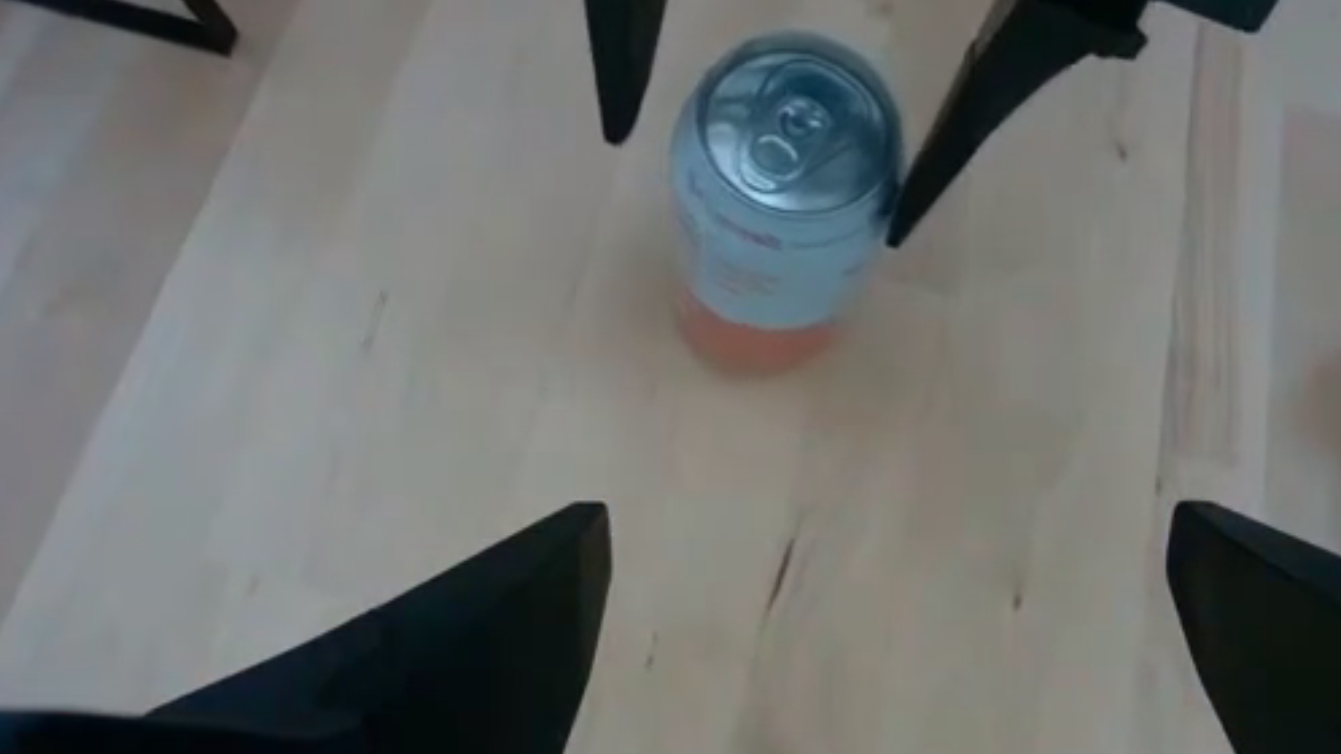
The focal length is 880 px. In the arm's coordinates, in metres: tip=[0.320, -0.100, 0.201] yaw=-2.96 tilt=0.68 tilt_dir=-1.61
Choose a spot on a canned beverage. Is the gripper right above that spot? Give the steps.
Canned beverage: at (787, 157)
Spot straight below the gripper: (728, 619)
Gap right in the picture ≈ 0.002 m
Gap up in the picture ≈ 0.109 m
Picture right, in the arm's axes = (cos(yaw), sin(yaw)) = (cos(-2.96), sin(-2.96)) = (-0.984, -0.181)
Picture up, in the arm's axes = (-sin(yaw), cos(yaw)) = (0.181, -0.984)
Move = gap right × picture right + gap up × picture up = 0.002 × (-0.984, -0.181) + 0.109 × (0.181, -0.984) = (0.018, -0.108) m
New position = tip + move = (0.320, -0.100) + (0.018, -0.108) = (0.338, -0.208) m
Distance to move = √(0.018² + (-0.108)²) = 0.109 m
Lined up (within 0.02 m)? 0.109 ≥ 0.02, so no
